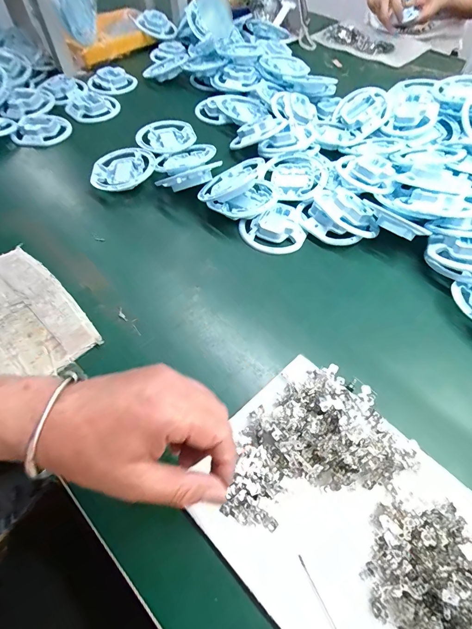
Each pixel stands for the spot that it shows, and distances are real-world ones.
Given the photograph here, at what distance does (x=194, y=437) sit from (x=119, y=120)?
2.570 ft

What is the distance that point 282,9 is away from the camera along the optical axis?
934mm

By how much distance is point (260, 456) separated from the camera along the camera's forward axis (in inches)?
12.33

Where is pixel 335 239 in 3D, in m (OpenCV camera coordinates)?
(0.142, -0.106, 0.493)

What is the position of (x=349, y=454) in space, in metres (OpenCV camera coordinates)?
(0.094, 0.117, 0.288)

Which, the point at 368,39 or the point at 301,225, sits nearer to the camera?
the point at 301,225

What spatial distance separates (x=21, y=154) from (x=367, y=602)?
85.3cm

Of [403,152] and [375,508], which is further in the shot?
[403,152]

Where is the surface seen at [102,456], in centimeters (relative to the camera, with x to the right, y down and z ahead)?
(-7.9, 8.3, 20.4)

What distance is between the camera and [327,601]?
26.2 cm

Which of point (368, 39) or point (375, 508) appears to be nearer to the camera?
point (375, 508)

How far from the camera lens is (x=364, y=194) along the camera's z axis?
1.719ft

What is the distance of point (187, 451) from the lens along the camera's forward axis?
260mm

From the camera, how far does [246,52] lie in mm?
759

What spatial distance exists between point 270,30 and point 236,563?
42.29 inches

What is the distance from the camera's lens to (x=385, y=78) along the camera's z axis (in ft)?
2.765

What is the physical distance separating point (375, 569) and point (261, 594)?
0.091 m

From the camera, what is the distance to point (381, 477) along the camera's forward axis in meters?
0.306

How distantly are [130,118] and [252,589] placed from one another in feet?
2.749

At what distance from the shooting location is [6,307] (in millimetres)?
421

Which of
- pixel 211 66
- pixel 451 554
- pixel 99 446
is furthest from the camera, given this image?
pixel 211 66

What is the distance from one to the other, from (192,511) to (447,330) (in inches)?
14.20

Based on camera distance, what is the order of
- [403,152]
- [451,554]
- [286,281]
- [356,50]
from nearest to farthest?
1. [451,554]
2. [286,281]
3. [403,152]
4. [356,50]
